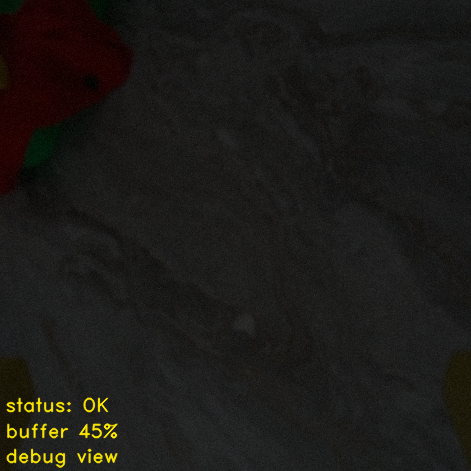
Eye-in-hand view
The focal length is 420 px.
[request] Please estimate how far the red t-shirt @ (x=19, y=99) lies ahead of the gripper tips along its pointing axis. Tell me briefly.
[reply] Around 35 centimeters forward.
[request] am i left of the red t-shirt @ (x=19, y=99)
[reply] no
